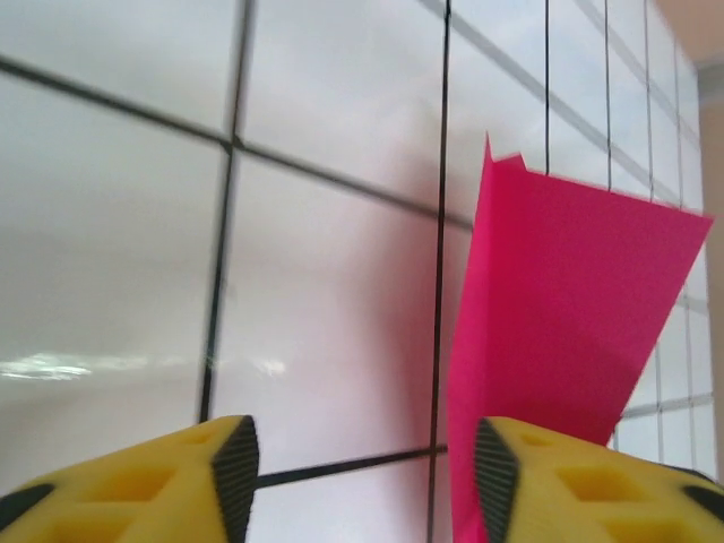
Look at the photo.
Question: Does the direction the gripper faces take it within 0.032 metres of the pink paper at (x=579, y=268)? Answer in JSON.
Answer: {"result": false}

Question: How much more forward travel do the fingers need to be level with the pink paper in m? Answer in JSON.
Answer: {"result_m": 0.071}

